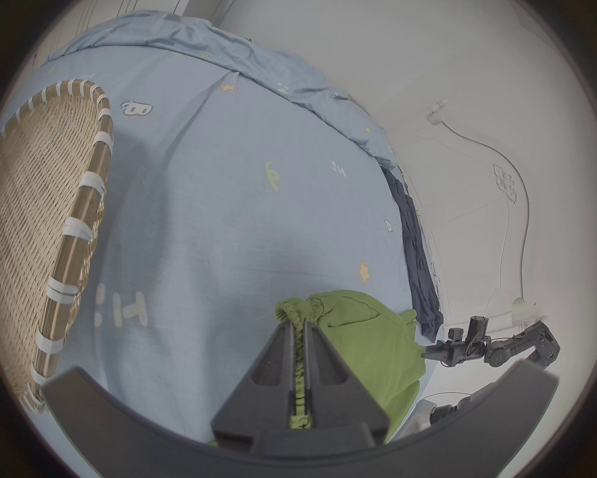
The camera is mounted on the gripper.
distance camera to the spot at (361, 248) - 0.30 m
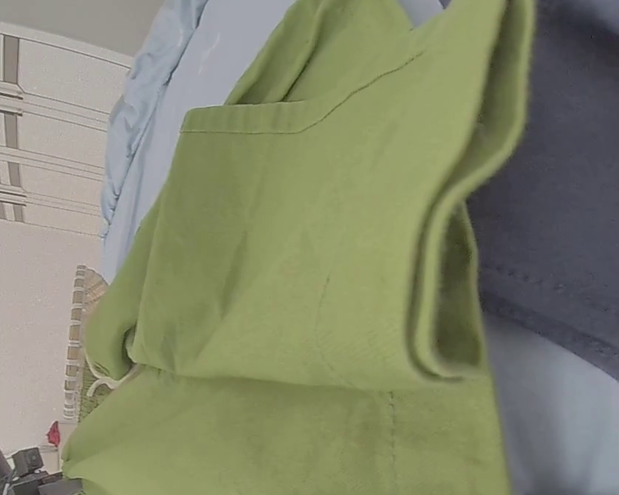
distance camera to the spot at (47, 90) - 1.34 m
